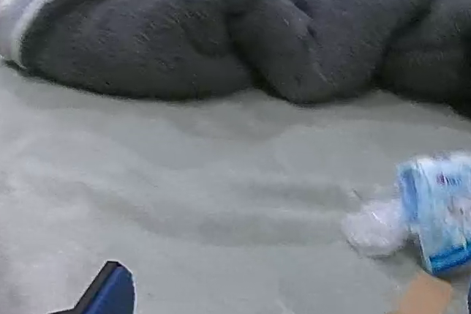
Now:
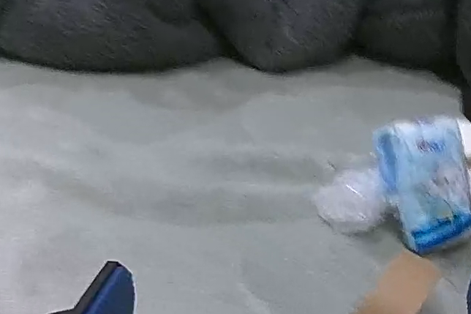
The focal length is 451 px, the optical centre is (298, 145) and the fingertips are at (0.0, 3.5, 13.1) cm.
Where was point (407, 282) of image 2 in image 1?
[425, 301]
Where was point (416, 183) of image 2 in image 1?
[435, 213]
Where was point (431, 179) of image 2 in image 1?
[448, 210]
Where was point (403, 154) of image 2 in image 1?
[423, 188]
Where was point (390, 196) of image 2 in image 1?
[412, 225]
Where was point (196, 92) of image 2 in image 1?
[230, 122]
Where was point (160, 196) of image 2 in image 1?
[199, 219]
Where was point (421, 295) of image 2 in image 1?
[437, 312]
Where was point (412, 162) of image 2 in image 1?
[431, 194]
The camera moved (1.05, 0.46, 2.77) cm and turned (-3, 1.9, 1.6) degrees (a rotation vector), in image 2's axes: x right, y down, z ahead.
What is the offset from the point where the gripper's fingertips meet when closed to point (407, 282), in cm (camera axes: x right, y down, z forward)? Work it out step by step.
Match in image 1: (425, 301)
Lens distortion: too large to triangulate
Estimated depth ≈ 17.6 cm
Right of the camera ≈ 4.5 cm
Down from the camera ≈ 5.7 cm
Offset = (right, down, depth) - fingertips = (4.5, 5.7, 17.6) - (0.0, 3.5, 13.1) = (4.5, 2.2, 4.5) cm
Would closing now pinch that exact spot? no
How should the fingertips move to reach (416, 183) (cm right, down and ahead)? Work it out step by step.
Match in image 1: (435, 213)
Lens distortion: small
With the camera's turn undone = (435, 213) rotated by (3, -1.9, -1.6) degrees = (420, 185)
Parallax in x = 420 - 416 = 4 px, too small to triangulate
Estimated depth ≈ 24.1 cm
Right of the camera ≈ 6.5 cm
Down from the camera ≈ 2.1 cm
Offset = (right, down, depth) - fingertips = (6.5, 2.1, 24.1) - (0.0, 3.5, 13.1) = (6.5, -1.4, 11.0) cm
Would closing now pinch that exact spot? no
